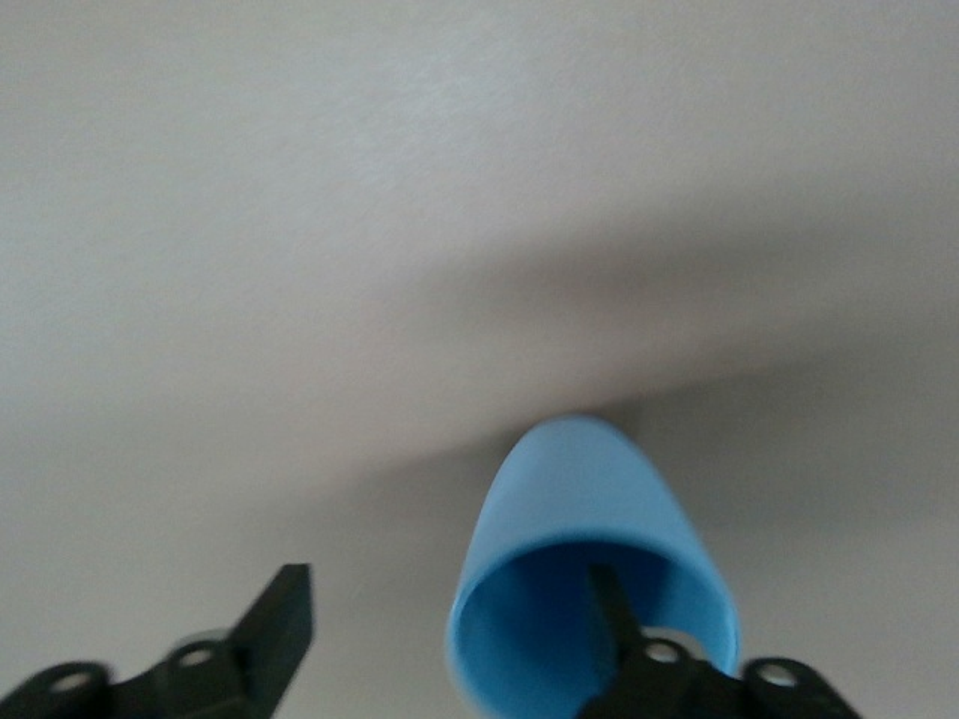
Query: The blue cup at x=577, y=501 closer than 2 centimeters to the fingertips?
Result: no
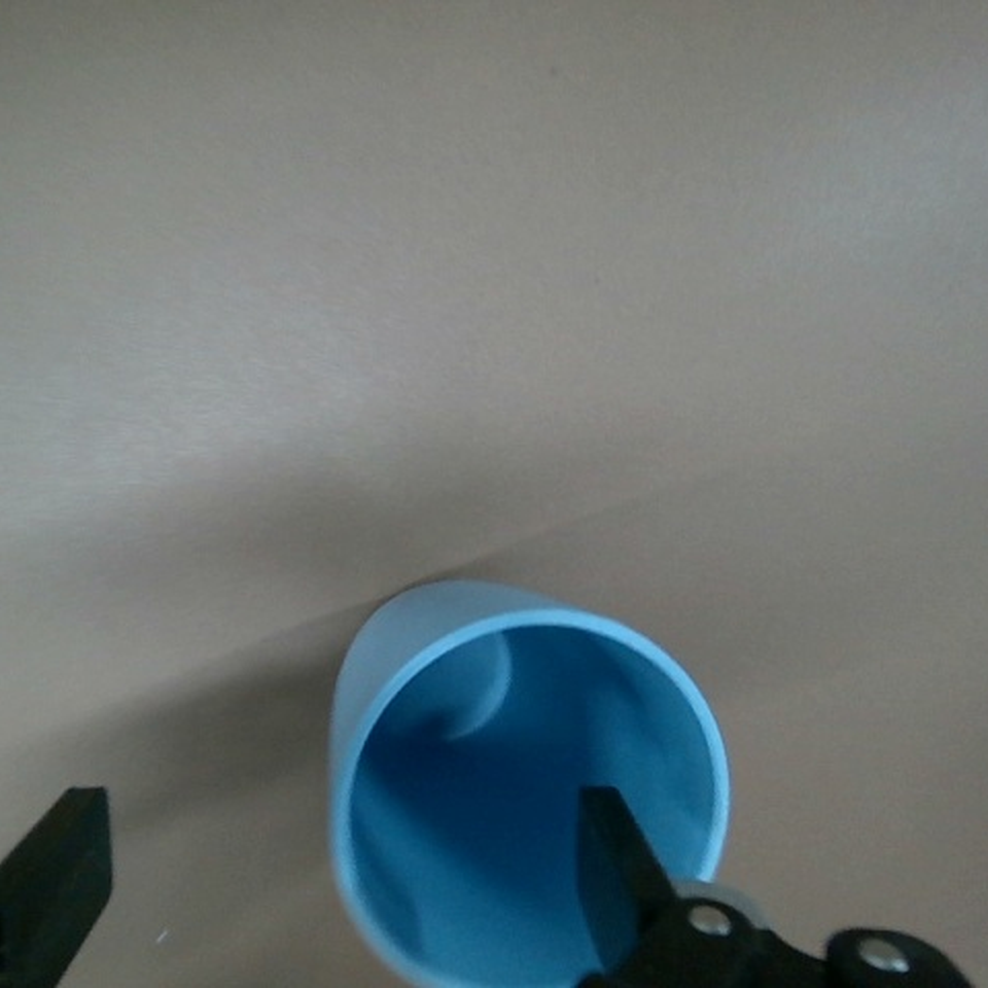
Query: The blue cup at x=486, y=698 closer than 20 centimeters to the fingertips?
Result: yes
